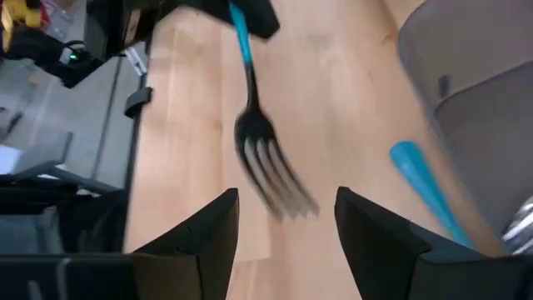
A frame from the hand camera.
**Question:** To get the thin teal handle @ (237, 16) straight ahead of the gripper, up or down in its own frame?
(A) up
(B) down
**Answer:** A

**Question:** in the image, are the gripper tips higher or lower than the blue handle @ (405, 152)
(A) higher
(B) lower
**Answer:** B

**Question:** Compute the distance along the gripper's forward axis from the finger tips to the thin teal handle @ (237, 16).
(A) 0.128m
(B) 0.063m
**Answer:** B

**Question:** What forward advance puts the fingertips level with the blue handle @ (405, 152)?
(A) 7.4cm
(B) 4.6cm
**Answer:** A

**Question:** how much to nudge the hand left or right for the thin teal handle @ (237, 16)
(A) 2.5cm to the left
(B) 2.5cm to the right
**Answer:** A

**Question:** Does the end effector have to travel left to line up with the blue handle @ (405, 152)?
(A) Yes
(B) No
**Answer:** B

